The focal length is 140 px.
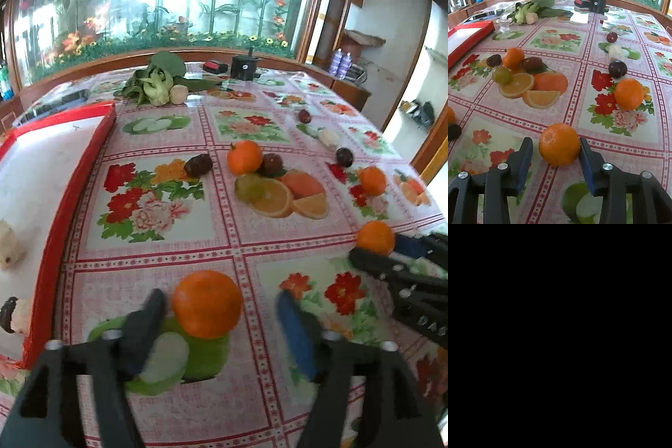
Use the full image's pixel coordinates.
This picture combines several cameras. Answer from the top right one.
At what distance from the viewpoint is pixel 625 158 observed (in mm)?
119

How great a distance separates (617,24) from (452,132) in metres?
0.43

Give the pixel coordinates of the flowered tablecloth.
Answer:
(598, 150)

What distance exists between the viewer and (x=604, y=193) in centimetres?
6.6

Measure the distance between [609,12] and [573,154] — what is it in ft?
1.62

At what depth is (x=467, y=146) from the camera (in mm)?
123

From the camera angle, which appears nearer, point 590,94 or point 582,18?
point 590,94

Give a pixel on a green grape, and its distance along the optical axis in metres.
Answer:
(501,75), 0.161 metres

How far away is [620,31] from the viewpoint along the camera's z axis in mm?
270

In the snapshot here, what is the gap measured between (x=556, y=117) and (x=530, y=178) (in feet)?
0.22

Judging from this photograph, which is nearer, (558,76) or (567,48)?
(558,76)

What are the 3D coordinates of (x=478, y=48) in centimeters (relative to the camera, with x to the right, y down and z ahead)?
(-17.6, -13.8, 23.3)

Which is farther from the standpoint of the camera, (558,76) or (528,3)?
(528,3)

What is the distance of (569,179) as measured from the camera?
0.11m

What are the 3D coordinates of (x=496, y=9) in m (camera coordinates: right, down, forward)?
(-0.268, -0.441, 0.416)

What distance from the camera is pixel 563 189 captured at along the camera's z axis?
106 millimetres

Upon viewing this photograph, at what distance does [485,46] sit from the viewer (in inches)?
9.22

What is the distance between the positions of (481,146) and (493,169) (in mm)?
69

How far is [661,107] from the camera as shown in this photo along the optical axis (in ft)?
0.48
